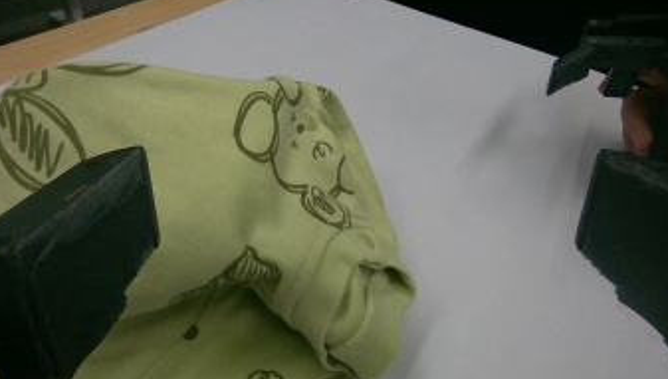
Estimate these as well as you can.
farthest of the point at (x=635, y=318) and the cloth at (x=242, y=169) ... The point at (x=635, y=318)
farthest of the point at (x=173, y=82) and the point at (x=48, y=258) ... The point at (x=173, y=82)
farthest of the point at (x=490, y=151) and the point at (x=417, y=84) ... The point at (x=417, y=84)
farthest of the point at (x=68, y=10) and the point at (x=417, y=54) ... The point at (x=68, y=10)
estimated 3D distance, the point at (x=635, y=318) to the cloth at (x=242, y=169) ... 0.25 m
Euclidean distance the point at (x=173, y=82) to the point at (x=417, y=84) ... 0.29 m
